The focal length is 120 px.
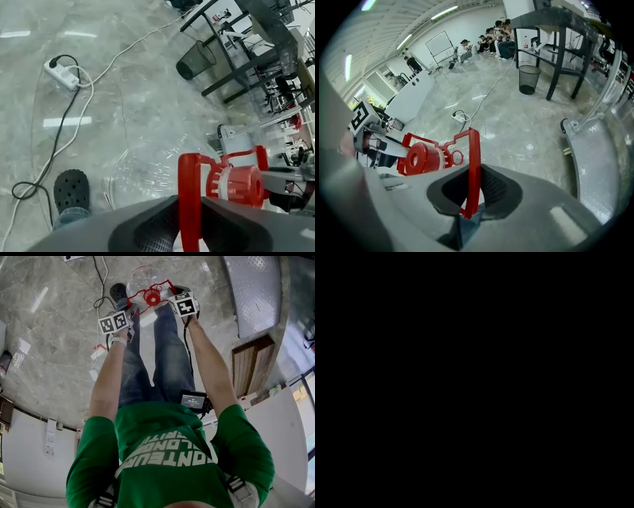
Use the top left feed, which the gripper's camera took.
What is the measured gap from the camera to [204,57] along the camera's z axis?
762 mm

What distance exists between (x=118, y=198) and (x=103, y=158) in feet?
0.608

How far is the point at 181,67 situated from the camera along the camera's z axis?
0.942 meters

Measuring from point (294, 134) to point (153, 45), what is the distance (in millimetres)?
6339

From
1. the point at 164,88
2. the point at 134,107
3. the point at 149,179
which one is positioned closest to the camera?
the point at 149,179

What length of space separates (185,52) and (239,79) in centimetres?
64.4

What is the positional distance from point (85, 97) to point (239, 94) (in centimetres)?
135.1

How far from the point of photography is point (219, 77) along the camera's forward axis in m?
1.360

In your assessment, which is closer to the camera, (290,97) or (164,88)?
(164,88)

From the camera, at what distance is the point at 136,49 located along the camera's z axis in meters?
0.807

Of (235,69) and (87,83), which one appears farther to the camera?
(235,69)

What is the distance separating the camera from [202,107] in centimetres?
99.7

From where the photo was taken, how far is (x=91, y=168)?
0.471 meters

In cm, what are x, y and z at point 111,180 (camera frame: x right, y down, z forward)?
(-20.6, 22.7, 49.5)

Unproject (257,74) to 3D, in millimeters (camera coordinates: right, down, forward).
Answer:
(2726, -1602, 2563)

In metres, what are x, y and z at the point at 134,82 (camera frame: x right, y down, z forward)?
(-0.139, -0.258, 0.717)

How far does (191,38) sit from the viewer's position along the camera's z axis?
1.382m

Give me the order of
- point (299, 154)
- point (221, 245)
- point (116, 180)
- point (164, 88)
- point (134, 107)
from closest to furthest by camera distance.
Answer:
point (221, 245) < point (116, 180) < point (134, 107) < point (164, 88) < point (299, 154)

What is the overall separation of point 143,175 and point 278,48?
3.701ft

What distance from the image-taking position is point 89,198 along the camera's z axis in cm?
42.6

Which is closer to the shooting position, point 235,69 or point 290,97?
point 235,69

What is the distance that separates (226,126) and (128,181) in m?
0.704

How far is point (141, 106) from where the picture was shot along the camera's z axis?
68.8cm
